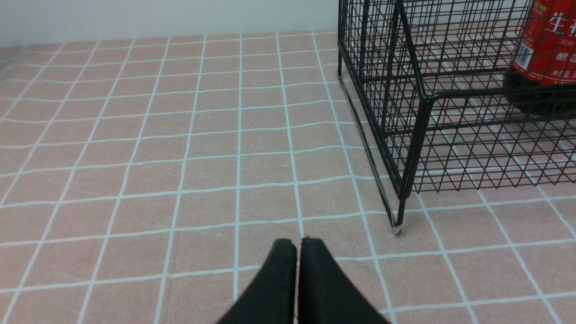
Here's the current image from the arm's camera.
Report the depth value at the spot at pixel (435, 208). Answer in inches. 13.9 in.
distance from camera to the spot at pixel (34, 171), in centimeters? 40.2 cm.
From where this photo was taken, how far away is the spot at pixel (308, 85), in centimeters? 51.0 cm.
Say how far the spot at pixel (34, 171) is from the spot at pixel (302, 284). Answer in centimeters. 39.6 cm.
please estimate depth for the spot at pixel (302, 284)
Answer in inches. 3.9 in.
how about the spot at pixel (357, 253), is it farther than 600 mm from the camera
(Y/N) N.
